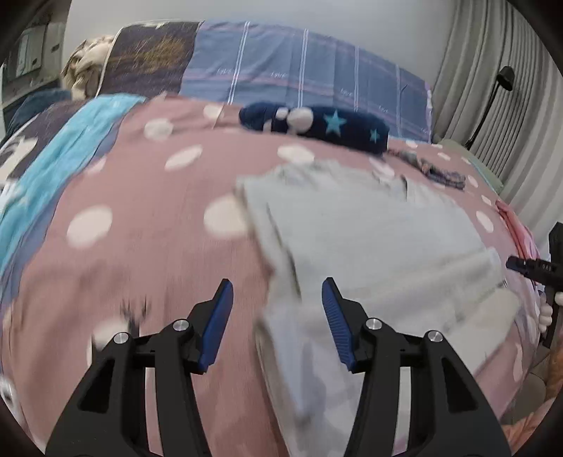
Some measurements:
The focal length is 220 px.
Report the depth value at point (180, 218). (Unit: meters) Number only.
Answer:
0.222
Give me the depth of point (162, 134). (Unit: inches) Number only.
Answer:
16.2
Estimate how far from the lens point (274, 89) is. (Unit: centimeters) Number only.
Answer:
82.7
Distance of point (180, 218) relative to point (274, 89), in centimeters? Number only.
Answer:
86.4
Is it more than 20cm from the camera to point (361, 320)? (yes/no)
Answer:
No
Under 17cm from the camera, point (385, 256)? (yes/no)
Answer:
No
